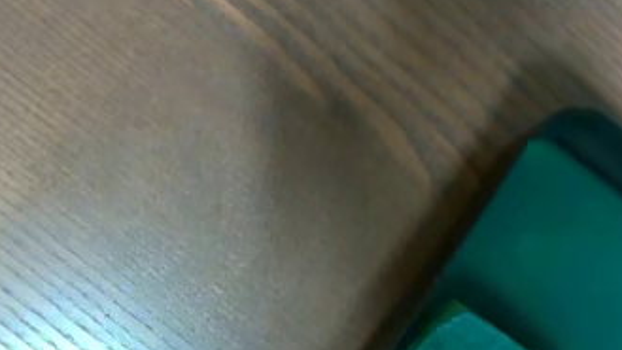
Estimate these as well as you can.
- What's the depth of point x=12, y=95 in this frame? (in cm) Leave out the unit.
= 26.7
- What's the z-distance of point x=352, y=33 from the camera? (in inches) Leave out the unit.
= 11.6
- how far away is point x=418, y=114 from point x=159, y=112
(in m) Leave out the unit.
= 0.120
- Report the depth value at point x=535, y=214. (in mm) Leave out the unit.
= 295
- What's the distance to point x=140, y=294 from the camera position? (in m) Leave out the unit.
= 0.267
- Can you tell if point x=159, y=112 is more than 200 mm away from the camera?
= Yep.
